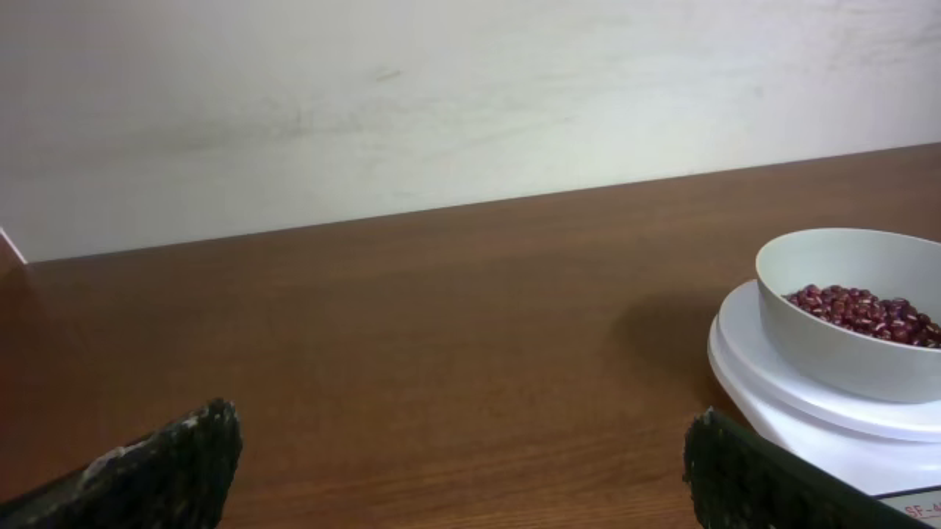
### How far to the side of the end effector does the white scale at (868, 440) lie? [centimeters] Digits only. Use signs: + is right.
20.4

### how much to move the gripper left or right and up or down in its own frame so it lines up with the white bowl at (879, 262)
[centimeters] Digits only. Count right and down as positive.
25.9, 5.8

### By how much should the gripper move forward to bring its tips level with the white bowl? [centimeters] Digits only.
20.0

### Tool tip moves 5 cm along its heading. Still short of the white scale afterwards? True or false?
True.

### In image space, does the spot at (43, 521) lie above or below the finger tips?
Below.

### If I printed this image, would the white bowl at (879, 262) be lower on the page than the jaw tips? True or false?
False.

